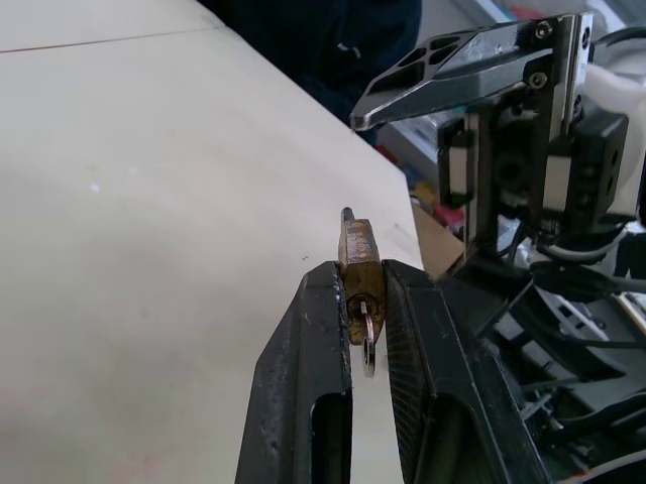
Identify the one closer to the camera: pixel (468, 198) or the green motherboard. I'd need a view that shows the green motherboard, and this one doesn't.
is the camera less than 0.06 m away from pixel (545, 101)
Yes or no? No.
I need the actual distance from pixel (600, 162) to pixel (560, 117), not the on-screen one. [m] They're about 0.019 m apart.
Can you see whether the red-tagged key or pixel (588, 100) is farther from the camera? This photo doesn't show any red-tagged key.
Which of the two, the key or pixel (315, 355), is further from the camera? The key.
